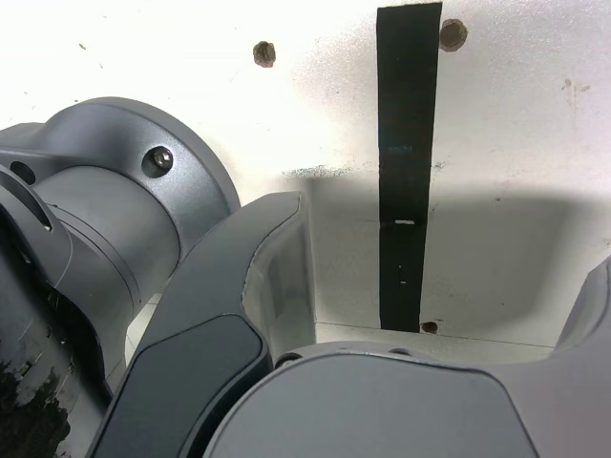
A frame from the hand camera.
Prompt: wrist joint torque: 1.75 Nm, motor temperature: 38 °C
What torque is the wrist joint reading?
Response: The wrist joint torque reads 1.75 Nm.

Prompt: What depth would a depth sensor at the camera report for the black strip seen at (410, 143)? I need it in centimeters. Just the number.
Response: 14.2

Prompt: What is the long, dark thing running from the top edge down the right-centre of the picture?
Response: It is a black strip that looks like tape on the pale surface.

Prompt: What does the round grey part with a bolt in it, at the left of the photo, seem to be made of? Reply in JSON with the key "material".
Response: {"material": "metal"}

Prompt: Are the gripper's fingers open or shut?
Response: The gripper's fingers are open, with a wide gap between them.

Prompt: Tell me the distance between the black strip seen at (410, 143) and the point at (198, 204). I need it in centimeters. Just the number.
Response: 9.1

